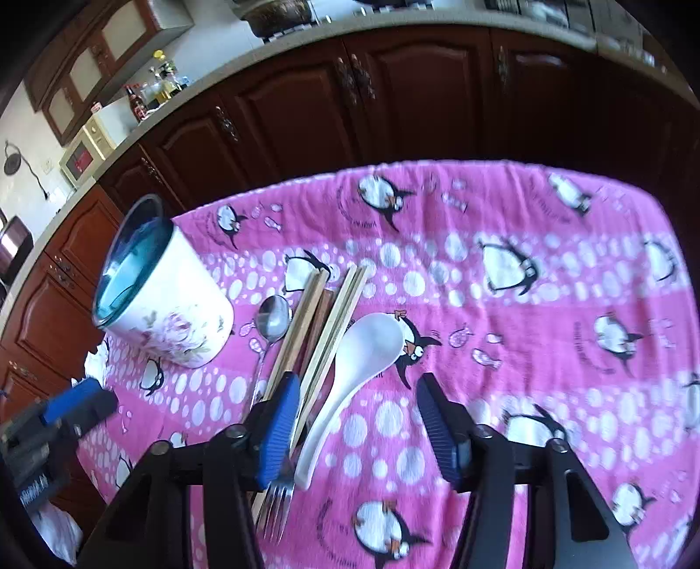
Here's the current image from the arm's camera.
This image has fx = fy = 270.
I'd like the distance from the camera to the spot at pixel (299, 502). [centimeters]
Maybe 15.0 cm.
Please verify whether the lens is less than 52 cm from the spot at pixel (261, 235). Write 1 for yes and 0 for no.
1
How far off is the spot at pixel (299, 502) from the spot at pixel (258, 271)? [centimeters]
Estimated: 23.1 cm.
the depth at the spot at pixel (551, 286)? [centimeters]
Looks like 18.1 cm.
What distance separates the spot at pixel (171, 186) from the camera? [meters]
About 0.807 m.
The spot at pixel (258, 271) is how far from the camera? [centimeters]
It's 28.3 cm away.
